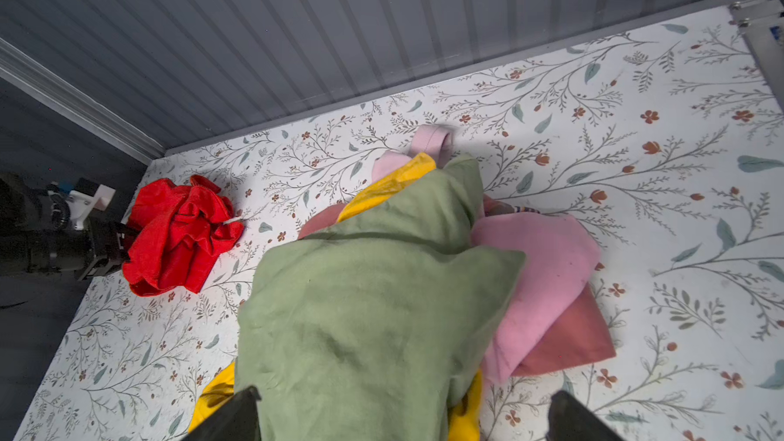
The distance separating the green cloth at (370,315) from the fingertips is eleven centimetres.
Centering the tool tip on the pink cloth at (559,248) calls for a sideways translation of fourteen centimetres to the right.
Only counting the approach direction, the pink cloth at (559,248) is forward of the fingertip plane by seventeen centimetres.
